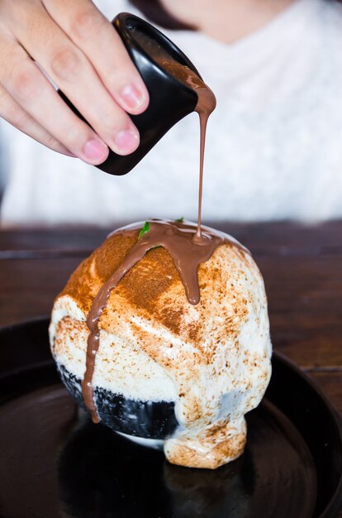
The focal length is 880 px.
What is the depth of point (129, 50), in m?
0.42
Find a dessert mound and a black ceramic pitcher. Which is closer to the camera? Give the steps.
Dessert mound: pixel (168, 347), depth ≈ 46.3 cm
Black ceramic pitcher: pixel (157, 85), depth ≈ 41.5 cm
Compare the depths: 41.5 < 46.3
Closer: black ceramic pitcher
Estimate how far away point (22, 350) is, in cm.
55.6
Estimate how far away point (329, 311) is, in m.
0.63
